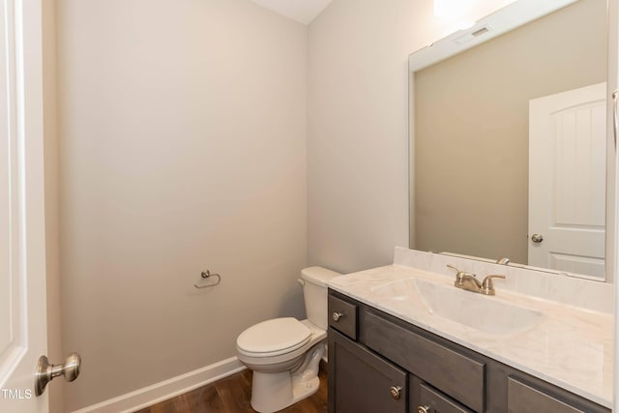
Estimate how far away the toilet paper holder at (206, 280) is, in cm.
186.4
